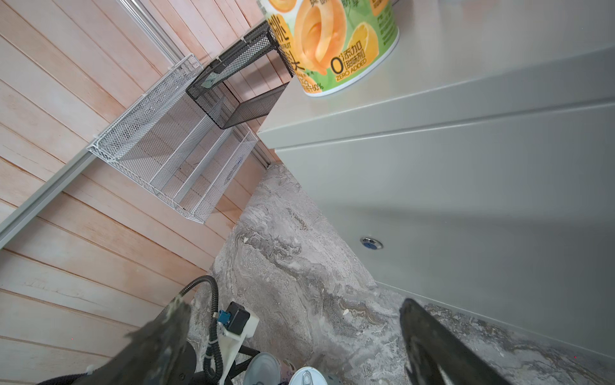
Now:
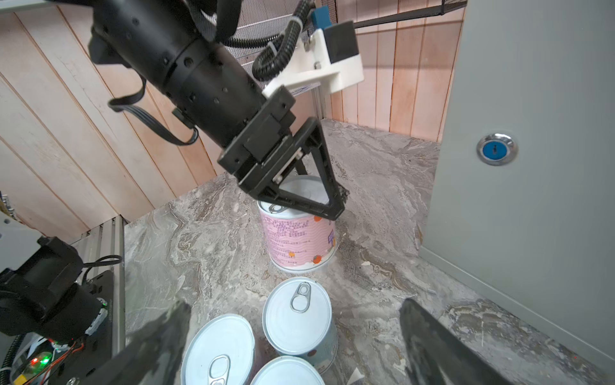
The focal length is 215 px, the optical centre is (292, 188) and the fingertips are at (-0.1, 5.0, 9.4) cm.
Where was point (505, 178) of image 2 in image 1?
[387, 254]
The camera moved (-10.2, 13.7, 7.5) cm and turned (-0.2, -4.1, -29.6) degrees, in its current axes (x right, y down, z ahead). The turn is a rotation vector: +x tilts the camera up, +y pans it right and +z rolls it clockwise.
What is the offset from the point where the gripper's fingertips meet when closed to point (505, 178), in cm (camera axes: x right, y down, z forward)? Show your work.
In image 1: (387, 254)
Lens distortion: small
Corrected for the turn = (387, 254) rotated by (0.2, 4.1, 29.6) degrees = (358, 298)
Disparity in x = 358 − 505 = -147 px
Pixels from centre = 358 − 292 = 66 px
Depth = (focal length × move right − pixels from centre × move ahead) ÷ disparity = (215 × (-10.2) − 66 × 7.5) ÷ (-147) = (-2193 − 495) ÷ (-147) = -2688 ÷ (-147) = 18.3 cm
Right of the camera = (x − centre x) × depth ÷ focal length = (505 − 292) × 18.3 ÷ 215 = 18.1 cm
Down from the camera = (y − centre y) × depth ÷ focal length = (178 − 188) × 18.3 ÷ 215 = -0.9 cm
Offset = (right, down, depth) − fingertips = (18.1, -0.9, 18.3) − (-0.1, 5.0, 9.4) = (18.2, -5.9, 8.9) cm
Is that point where the fingertips would close? no
